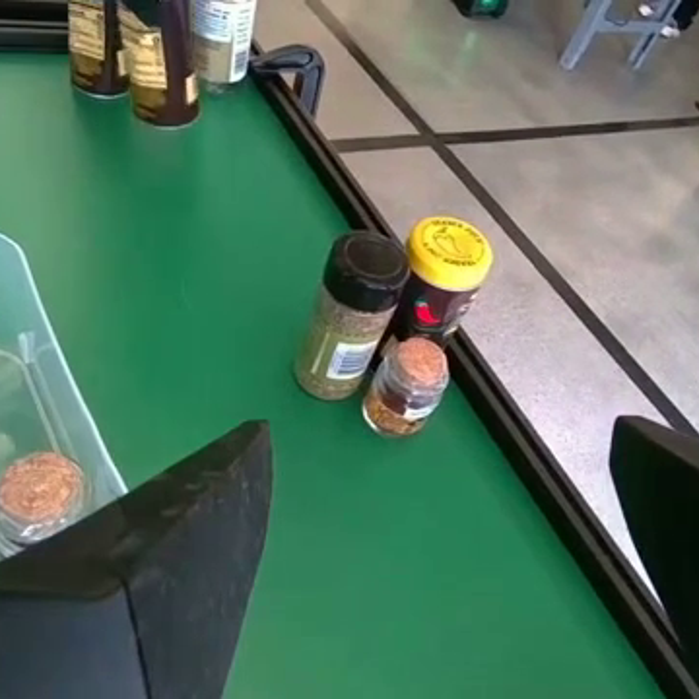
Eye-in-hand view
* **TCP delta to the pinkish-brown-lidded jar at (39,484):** Left by 15.0 cm, down by 8.8 cm, forward by 12.6 cm
